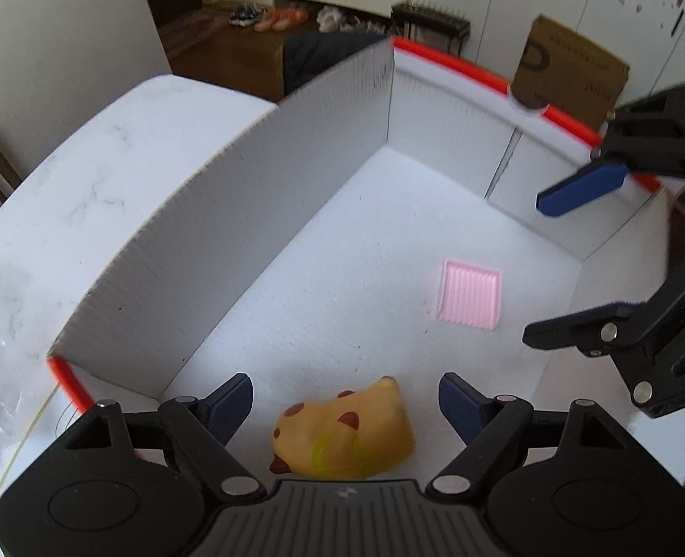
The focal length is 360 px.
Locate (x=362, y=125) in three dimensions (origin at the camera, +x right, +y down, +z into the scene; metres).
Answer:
(0.014, -0.111, 0.247)

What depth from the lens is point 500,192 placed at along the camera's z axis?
0.837ft

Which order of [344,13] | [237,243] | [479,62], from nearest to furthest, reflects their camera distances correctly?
[237,243]
[479,62]
[344,13]

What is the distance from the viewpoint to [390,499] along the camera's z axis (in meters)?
0.056

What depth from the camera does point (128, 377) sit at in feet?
0.543

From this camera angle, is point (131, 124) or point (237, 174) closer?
point (237, 174)

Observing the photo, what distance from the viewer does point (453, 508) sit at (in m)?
0.052

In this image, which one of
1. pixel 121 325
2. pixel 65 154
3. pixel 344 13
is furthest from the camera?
pixel 344 13

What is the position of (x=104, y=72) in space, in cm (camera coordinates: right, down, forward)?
(-70.0, -61.8, 76.6)

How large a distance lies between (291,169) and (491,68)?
67.79 inches

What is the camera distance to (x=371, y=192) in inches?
10.82

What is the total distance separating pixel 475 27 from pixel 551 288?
1.653 metres

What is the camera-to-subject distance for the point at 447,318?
22.8 cm

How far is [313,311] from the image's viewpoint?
23.2cm

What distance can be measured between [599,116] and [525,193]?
4.658 feet

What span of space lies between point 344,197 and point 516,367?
0.572 feet

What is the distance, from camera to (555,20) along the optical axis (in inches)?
40.39

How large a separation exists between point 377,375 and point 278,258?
0.104m

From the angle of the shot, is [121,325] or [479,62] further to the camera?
[479,62]

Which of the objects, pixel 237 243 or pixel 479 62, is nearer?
pixel 237 243

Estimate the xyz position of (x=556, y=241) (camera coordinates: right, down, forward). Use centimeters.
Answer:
(17.0, -3.1, 25.2)

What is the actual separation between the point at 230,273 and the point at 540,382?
20.9cm

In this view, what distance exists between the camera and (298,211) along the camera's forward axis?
0.789ft
